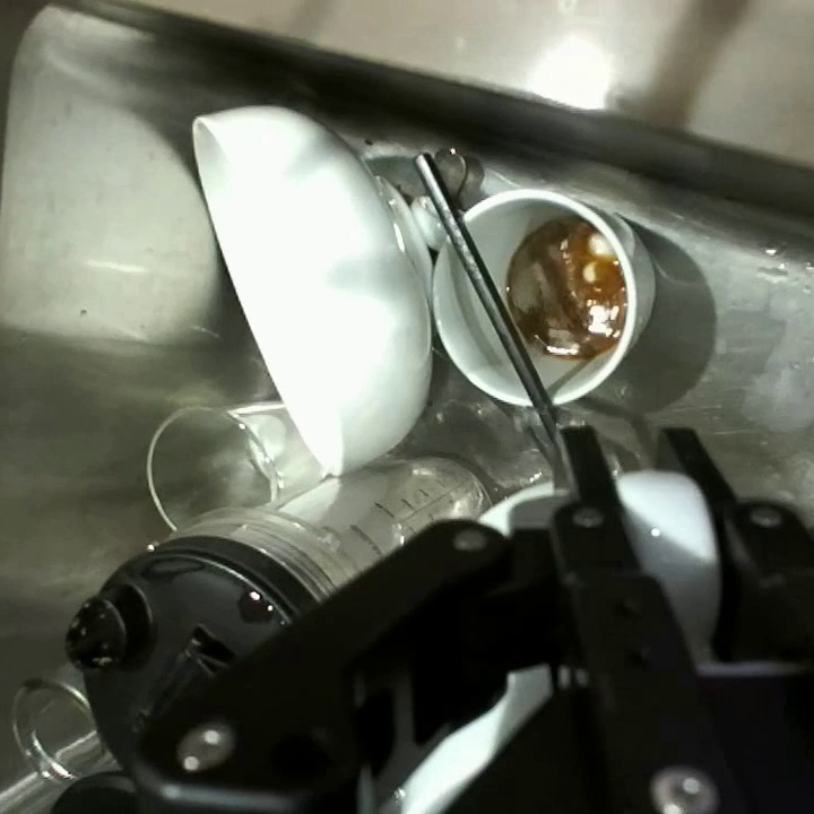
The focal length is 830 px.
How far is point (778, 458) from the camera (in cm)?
38.6
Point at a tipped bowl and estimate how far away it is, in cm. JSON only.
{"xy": [322, 294], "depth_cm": 30.2}
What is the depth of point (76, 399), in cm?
37.6
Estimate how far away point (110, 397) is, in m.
0.396
